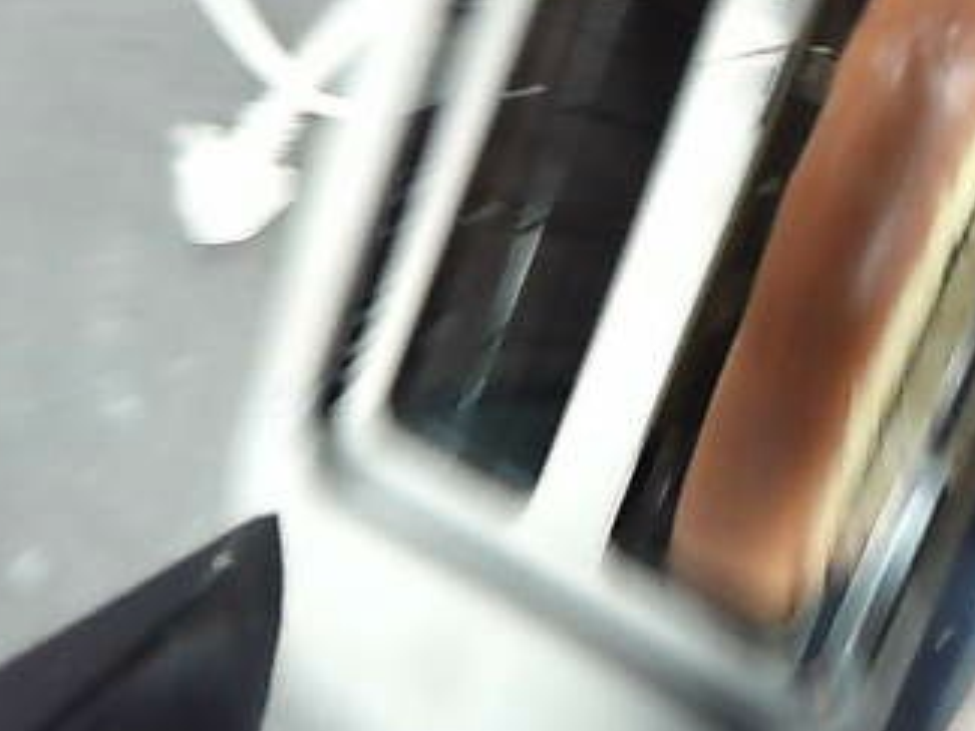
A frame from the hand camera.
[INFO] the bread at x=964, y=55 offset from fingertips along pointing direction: 6.5 cm
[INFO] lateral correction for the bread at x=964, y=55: Right
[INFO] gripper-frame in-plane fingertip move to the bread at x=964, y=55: Right 4.2 cm, up 3.6 cm
